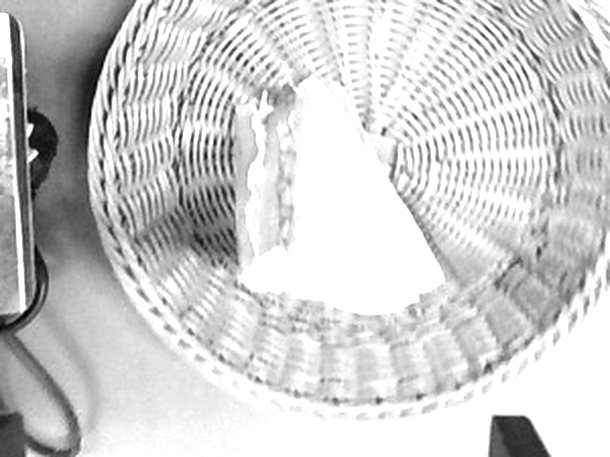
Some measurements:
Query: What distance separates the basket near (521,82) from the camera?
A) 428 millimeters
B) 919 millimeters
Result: A)
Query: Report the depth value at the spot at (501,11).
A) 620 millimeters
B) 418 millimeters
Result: B)
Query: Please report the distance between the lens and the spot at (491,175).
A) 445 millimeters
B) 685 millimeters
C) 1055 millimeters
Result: A)
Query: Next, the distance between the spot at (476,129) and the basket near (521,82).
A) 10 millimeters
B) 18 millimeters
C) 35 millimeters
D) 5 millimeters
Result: C)
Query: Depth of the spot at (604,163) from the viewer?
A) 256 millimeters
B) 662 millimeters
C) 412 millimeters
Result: C)
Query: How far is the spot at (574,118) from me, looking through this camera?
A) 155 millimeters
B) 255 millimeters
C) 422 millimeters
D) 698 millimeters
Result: C)
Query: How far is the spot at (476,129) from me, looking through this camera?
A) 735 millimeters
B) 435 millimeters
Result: B)
